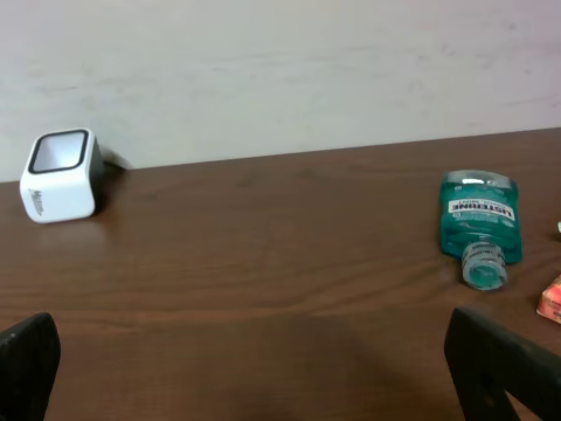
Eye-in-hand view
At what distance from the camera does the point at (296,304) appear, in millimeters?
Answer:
330 mm.
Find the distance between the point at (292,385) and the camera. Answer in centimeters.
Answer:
26.7 cm from the camera.
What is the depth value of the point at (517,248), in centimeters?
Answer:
The camera is 36.3 cm from the point at (517,248).
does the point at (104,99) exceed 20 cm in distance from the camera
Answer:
yes
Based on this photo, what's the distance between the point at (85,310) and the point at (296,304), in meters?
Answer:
Roughly 0.192 m in a straight line.
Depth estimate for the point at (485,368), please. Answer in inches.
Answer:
Estimated at 3.2 in.
